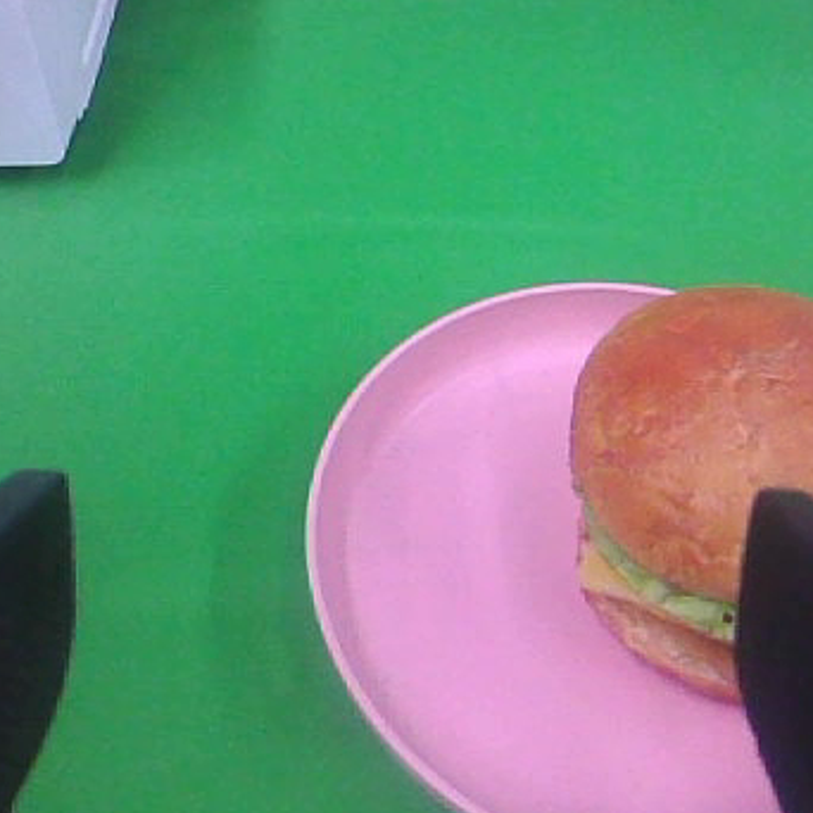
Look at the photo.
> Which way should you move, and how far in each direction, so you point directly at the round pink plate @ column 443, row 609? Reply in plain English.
Needs 0.5 inches right and 6.7 inches down to point at the round pink plate @ column 443, row 609.
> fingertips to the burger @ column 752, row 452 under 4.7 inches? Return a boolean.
false
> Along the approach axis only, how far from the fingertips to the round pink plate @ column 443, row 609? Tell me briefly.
About 8.4 inches, forward only.
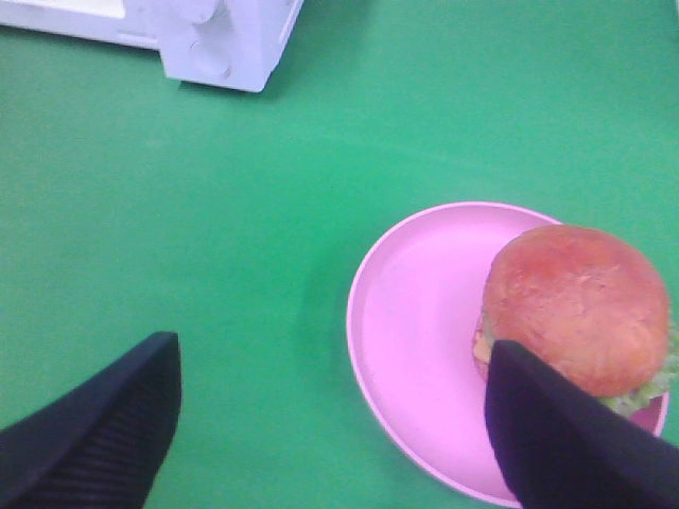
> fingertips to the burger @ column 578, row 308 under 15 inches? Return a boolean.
true
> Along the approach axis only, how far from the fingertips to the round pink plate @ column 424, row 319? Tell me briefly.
About 8.8 inches, forward only.
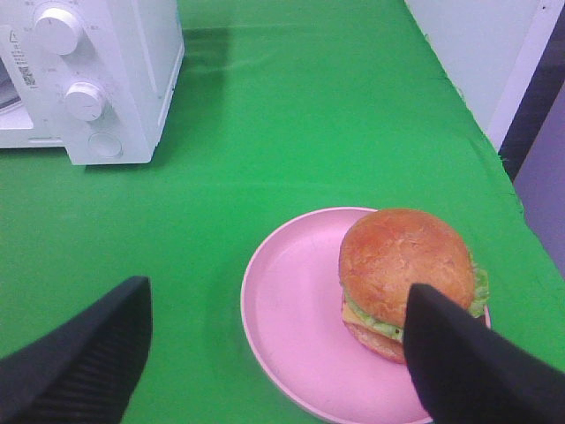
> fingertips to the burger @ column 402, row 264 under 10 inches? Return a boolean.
true
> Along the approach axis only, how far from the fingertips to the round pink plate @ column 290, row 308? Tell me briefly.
About 9.1 inches, forward only.
